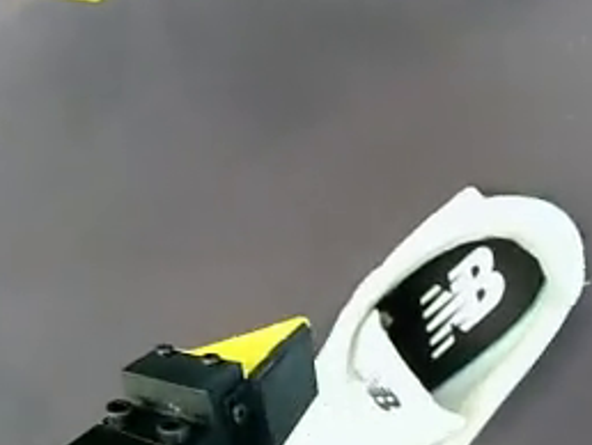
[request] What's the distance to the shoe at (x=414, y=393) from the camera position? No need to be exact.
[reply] 174 millimeters
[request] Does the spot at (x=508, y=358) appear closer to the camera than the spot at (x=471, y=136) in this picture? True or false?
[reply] true
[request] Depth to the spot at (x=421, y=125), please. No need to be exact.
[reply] 286 millimeters
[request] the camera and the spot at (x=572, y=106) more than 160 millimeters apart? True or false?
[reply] true
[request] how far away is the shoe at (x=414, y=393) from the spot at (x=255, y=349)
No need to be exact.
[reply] 98 millimeters
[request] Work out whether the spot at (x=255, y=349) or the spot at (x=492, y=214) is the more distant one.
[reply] the spot at (x=492, y=214)
